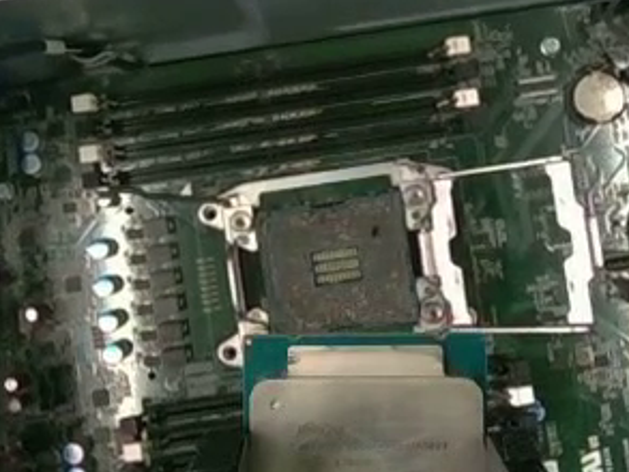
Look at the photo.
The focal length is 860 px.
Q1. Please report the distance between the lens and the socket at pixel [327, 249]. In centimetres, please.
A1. 34.0 centimeters.

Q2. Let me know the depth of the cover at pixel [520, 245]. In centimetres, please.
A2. 34.2 centimeters.

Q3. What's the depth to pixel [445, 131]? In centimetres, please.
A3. 33.7 centimeters.

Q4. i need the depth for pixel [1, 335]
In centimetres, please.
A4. 34.6 centimeters.

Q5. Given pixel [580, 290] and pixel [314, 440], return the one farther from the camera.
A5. Pixel [580, 290].

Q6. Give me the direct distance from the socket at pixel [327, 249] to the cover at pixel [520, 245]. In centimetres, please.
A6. 7.7 centimeters.

